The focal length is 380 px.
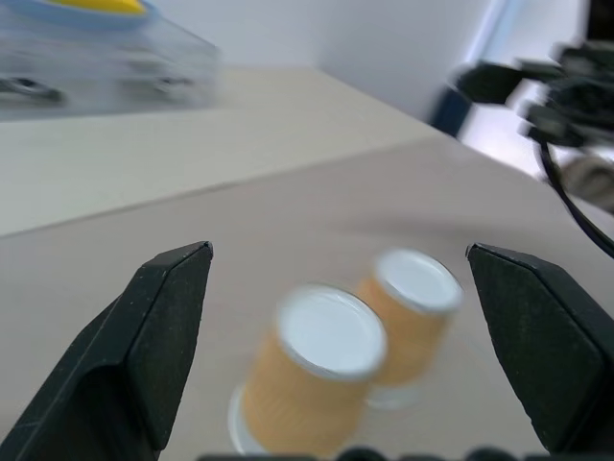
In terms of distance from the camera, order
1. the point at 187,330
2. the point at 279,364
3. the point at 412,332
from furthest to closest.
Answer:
1. the point at 412,332
2. the point at 279,364
3. the point at 187,330

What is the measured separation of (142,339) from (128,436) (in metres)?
0.017

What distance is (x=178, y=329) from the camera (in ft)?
0.255

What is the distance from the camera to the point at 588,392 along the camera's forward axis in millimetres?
61

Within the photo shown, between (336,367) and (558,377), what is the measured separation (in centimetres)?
10.1

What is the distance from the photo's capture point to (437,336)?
22.2cm

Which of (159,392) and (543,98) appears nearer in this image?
(159,392)

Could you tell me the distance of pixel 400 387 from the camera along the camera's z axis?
25.7cm

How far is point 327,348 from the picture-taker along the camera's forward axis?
0.537ft

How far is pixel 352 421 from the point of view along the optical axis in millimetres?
187

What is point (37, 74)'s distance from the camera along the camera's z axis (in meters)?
0.423

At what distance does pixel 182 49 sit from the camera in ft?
1.717

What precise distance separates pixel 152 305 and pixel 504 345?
7.4 centimetres

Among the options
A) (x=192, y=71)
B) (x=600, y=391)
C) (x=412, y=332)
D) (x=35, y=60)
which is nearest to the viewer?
(x=600, y=391)

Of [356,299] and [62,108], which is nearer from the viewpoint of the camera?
[356,299]

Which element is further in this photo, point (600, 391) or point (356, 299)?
point (356, 299)

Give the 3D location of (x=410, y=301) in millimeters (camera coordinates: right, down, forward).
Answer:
(52, 37, 203)

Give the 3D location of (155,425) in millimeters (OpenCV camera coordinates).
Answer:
(-28, 34, 67)

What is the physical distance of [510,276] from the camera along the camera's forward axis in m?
0.084

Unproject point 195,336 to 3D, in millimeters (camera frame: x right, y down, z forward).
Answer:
(-27, 25, 89)

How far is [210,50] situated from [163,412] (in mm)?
583

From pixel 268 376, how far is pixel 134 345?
12.2cm

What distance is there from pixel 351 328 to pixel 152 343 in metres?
0.122
